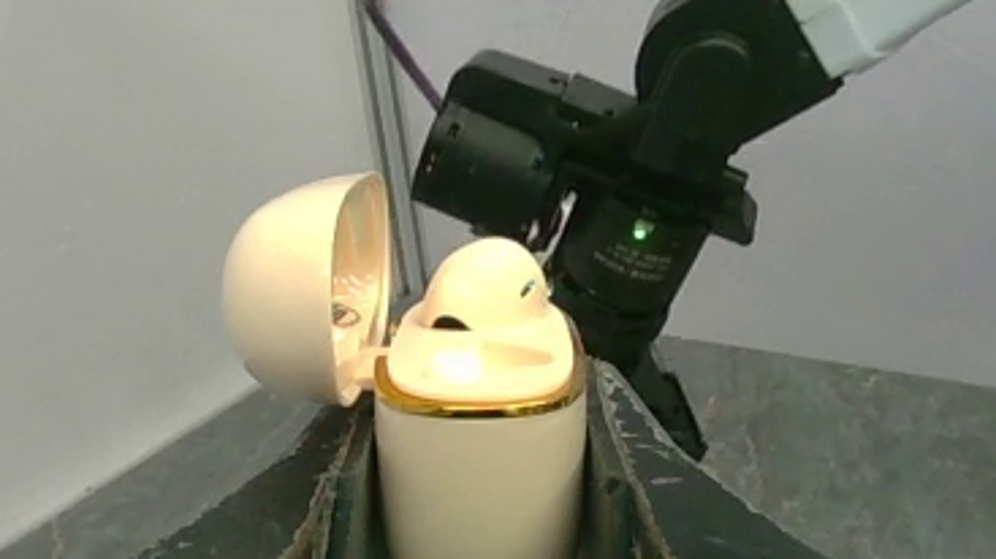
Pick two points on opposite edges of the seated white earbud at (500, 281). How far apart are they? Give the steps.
Actual span ≈ 1.4 cm
Endpoints: (428, 293), (544, 275)
Span in pixels = √((544 − 428)² + (293 − 275)²) = 117 px
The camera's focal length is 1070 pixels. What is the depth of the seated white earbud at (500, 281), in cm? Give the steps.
Depth = focal length × actual span ÷ span in pixels = 1070 × 1.4 ÷ 117 = 12.8 cm
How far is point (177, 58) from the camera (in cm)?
85.9
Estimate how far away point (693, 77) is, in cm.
37.3
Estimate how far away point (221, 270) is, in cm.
91.7
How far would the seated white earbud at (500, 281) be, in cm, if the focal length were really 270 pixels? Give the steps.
Depth = focal length × actual span ÷ span in pixels = 270 × 1.4 ÷ 117 = 3.2 cm
